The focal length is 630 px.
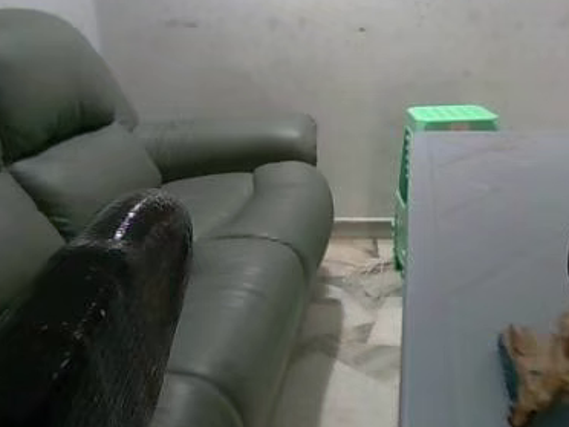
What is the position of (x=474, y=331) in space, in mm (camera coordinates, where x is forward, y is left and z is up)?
(416, -131, -81)

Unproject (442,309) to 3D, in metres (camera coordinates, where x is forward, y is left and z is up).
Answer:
(0.450, -0.117, -0.071)

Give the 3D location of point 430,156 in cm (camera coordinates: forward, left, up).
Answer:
(87.0, -21.1, 8.2)

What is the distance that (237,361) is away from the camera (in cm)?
102.1

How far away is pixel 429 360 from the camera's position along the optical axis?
386 millimetres

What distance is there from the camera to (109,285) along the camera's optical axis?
0.07 metres

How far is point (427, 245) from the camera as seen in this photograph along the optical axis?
1.874 feet

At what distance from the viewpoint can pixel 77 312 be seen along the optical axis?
7.0cm

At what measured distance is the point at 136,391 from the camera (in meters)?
0.08

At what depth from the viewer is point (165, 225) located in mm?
94

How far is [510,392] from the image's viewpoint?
0.35 metres

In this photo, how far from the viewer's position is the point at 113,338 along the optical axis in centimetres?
7.2
